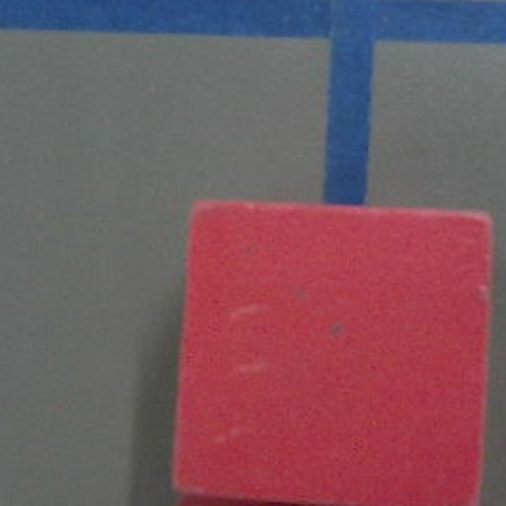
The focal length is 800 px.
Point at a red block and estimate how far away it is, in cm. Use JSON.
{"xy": [334, 348], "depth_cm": 13.4}
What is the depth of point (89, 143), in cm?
19.0
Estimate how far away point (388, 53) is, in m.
0.19
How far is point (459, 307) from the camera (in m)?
0.13
